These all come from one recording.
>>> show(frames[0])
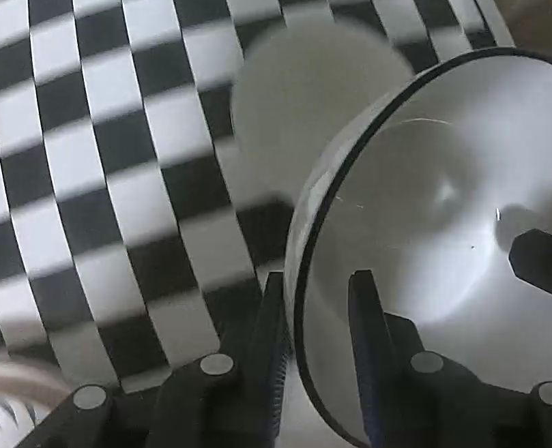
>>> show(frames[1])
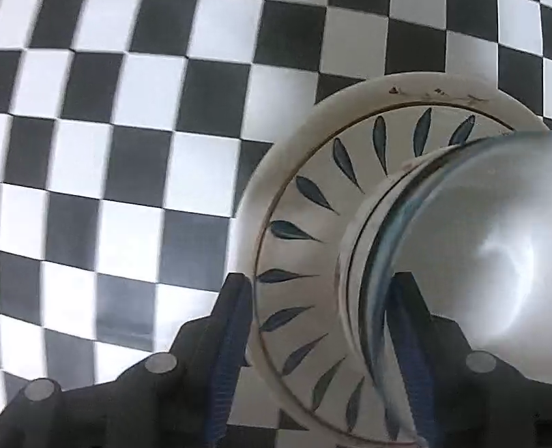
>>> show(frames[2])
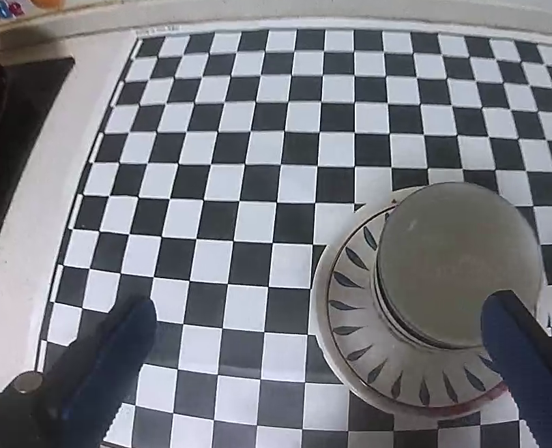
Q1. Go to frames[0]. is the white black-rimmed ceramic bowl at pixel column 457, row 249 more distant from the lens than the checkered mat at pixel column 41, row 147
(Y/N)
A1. N

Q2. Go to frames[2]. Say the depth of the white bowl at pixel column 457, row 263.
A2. about 25 cm

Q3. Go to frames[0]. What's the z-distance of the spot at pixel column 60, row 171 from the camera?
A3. about 26 cm

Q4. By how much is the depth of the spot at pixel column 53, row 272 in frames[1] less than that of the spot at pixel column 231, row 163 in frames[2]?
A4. 21 cm

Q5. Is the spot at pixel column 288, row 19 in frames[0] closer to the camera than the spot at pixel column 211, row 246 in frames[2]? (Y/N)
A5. Y

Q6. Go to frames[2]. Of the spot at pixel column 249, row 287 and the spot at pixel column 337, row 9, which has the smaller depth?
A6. the spot at pixel column 249, row 287

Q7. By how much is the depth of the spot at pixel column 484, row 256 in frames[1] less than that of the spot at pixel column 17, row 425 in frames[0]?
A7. 9 cm

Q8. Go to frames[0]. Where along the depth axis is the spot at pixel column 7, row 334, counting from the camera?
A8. about 25 cm

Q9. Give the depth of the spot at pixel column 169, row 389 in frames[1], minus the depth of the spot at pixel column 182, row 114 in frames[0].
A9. -20 cm

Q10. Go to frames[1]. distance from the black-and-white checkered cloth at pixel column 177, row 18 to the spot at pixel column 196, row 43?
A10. about 2 cm

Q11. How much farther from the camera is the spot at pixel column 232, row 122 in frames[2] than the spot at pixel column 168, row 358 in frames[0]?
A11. 20 cm

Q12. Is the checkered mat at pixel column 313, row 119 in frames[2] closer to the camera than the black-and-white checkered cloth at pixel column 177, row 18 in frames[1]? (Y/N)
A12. N

